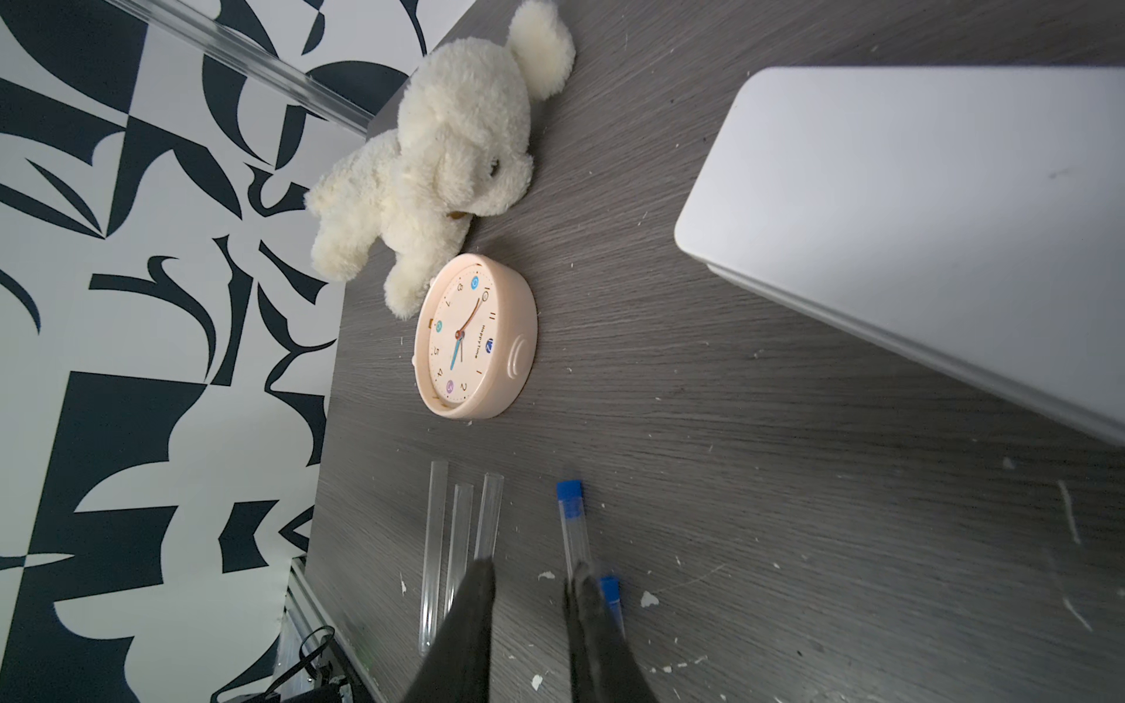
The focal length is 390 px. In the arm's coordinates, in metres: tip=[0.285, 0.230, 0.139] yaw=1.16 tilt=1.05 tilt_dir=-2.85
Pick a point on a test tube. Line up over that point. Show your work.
Test tube: pixel (576, 543)
Spot straight below the gripper: (757, 528)
Offset right in the picture ≈ -0.100 m
Offset up in the picture ≈ -0.016 m
Picture right, in the arm's axes = (cos(yaw), sin(yaw)) = (cos(1.16), sin(1.16)) = (0.399, 0.917)
Picture up, in the arm's axes = (-sin(yaw), cos(yaw)) = (-0.917, 0.399)
Move = offset right × picture right + offset up × picture up = -0.100 × (0.399, 0.917) + (-0.016) × (-0.917, 0.399) = (-0.025, -0.098) m
Target = tip + move = (0.285, 0.230) + (-0.025, -0.098) = (0.260, 0.132) m
Distance to move = √((-0.025)² + (-0.098)²) = 0.101 m
Lined up before the move (within 0.02 m)? 0.101 ≥ 0.02, so no
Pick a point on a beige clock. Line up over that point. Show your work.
Beige clock: pixel (478, 323)
Spot straight below the gripper: (757, 528)
Offset right in the picture ≈ -0.164 m
Offset up in the picture ≈ 0.122 m
Picture right, in the arm's axes = (cos(yaw), sin(yaw)) = (cos(1.16), sin(1.16)) = (0.399, 0.917)
Picture up, in the arm's axes = (-sin(yaw), cos(yaw)) = (-0.917, 0.399)
Move = offset right × picture right + offset up × picture up = -0.164 × (0.399, 0.917) + 0.122 × (-0.917, 0.399) = (-0.177, -0.102) m
Target = tip + move = (0.285, 0.230) + (-0.177, -0.102) = (0.108, 0.128) m
Distance to move = √((-0.177)² + (-0.102)²) = 0.204 m
Lined up before the move (within 0.02 m)? 0.204 ≥ 0.02, so no
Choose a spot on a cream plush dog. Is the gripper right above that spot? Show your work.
Cream plush dog: pixel (443, 169)
Spot straight below the gripper: (757, 528)
Offset right in the picture ≈ -0.136 m
Offset up in the picture ≈ 0.205 m
Picture right, in the arm's axes = (cos(yaw), sin(yaw)) = (cos(1.16), sin(1.16)) = (0.399, 0.917)
Picture up, in the arm's axes = (-sin(yaw), cos(yaw)) = (-0.917, 0.399)
Move = offset right × picture right + offset up × picture up = -0.136 × (0.399, 0.917) + 0.205 × (-0.917, 0.399) = (-0.242, -0.043) m
Target = tip + move = (0.285, 0.230) + (-0.242, -0.043) = (0.043, 0.187) m
Distance to move = √((-0.242)² + (-0.043)²) = 0.246 m
Lined up (within 0.02 m)? 0.246 ≥ 0.02, so no
